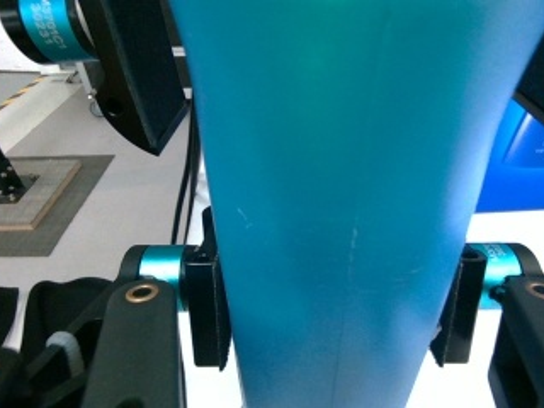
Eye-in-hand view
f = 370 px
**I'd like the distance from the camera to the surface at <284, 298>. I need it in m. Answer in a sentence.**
That's 0.063 m.

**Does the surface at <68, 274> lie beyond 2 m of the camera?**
no

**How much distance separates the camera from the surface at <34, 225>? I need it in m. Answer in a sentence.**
It's 1.404 m away.

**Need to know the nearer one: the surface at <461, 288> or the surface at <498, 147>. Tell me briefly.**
The surface at <461, 288>.

